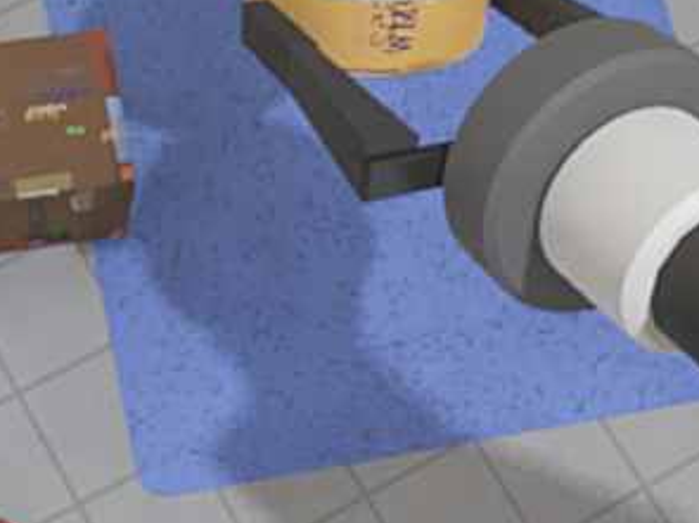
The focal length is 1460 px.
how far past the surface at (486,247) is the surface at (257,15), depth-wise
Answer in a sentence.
The distance from the camera to the surface at (257,15) exceeds that to the surface at (486,247) by 8.1 cm.
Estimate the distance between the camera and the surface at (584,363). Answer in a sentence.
The range from the camera to the surface at (584,363) is 71.6 cm.
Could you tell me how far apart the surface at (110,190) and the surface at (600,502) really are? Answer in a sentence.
From the surface at (110,190) to the surface at (600,502) it is 26.9 cm.
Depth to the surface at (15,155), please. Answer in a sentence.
The estimated depth of the surface at (15,155) from the camera is 61.8 cm.
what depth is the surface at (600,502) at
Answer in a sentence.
Along the camera's viewing axis, the surface at (600,502) is 69.6 cm out.
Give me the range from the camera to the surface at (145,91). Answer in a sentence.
The surface at (145,91) appears at a camera distance of 71.6 cm.
